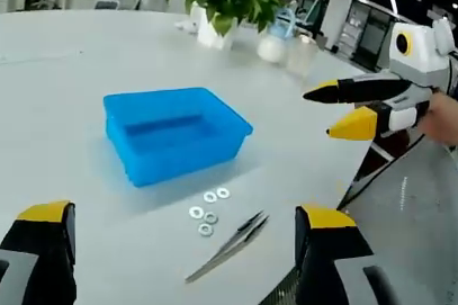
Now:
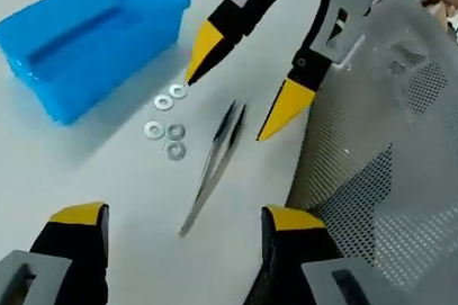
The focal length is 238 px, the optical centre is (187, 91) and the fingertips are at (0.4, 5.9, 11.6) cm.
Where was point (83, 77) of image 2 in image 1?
[163, 161]
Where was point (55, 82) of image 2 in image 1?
[140, 154]
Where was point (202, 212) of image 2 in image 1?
[210, 273]
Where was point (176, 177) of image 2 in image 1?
[199, 246]
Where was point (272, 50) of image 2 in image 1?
[306, 181]
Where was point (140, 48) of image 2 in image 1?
[206, 155]
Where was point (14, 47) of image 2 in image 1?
[116, 117]
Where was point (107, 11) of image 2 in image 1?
[191, 117]
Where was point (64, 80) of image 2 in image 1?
[147, 156]
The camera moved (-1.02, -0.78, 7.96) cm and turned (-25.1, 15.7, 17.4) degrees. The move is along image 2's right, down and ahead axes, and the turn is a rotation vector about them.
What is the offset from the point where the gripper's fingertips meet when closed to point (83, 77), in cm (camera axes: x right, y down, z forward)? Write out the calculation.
In image 1: (163, 161)
Lens distortion: too large to triangulate
Depth ≈ 16.1 cm
Right of the camera ≈ -7.6 cm
Down from the camera ≈ -1.1 cm
Offset = (right, down, depth) - fingertips = (-7.6, -1.1, 16.1) - (0.4, 5.9, 11.6) = (-8.0, -7.0, 4.5) cm
If I closed now, would that point be between the fingertips? no
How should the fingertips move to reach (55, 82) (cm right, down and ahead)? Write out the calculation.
In image 1: (140, 154)
Lens distortion: too large to triangulate
Depth ≈ 13.8 cm
Right of the camera ≈ -8.6 cm
Down from the camera ≈ -0.6 cm
Offset = (right, down, depth) - fingertips = (-8.6, -0.6, 13.8) - (0.4, 5.9, 11.6) = (-9.0, -6.5, 2.2) cm
If I closed now, would that point be between the fingertips? no
